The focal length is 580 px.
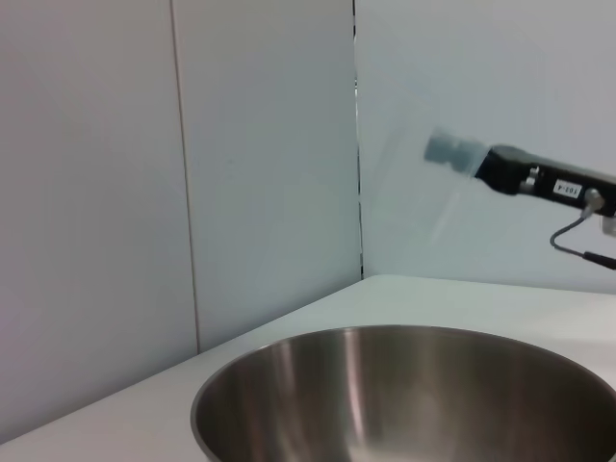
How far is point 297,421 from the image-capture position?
371 mm

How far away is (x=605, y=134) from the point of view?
765mm

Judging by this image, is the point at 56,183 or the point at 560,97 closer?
the point at 56,183

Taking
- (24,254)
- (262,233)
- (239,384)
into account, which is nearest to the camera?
(239,384)

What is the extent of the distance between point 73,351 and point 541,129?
0.644 meters

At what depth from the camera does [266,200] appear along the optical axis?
74.3 cm

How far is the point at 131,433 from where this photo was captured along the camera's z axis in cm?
46.6

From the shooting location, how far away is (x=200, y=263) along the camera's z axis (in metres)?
0.651

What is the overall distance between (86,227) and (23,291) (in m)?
0.077

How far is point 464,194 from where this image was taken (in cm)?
87.2

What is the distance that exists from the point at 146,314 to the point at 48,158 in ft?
0.598

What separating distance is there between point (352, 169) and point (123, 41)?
459mm

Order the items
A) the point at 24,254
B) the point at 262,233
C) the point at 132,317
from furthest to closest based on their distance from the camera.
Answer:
the point at 262,233 > the point at 132,317 > the point at 24,254

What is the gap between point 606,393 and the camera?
29.3cm

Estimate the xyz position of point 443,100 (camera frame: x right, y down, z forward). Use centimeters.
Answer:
(20.7, -19.5, 86.3)

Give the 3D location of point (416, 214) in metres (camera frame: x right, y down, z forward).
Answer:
(0.179, -0.030, 0.915)

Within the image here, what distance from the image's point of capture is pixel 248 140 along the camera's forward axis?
0.710 m

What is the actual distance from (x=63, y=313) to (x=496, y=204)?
603 mm

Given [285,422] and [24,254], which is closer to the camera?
[285,422]

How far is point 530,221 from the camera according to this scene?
2.726 ft

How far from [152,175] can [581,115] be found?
21.90 inches

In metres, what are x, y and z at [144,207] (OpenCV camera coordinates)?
(-0.155, -0.026, 0.582)

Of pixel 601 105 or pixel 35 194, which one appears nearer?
pixel 35 194
